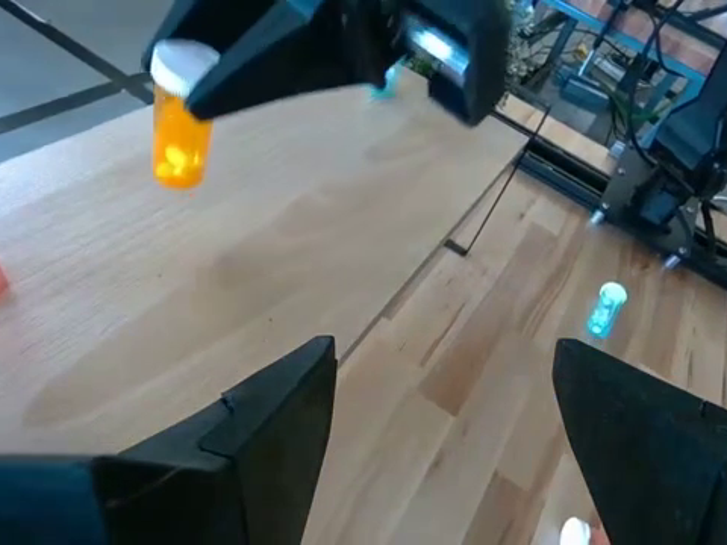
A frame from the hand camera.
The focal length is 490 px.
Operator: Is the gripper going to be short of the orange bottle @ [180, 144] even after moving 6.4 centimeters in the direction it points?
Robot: Yes.
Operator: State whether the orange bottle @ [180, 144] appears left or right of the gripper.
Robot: Left.
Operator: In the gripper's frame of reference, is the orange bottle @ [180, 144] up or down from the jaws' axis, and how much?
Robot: 3.8 centimeters up.
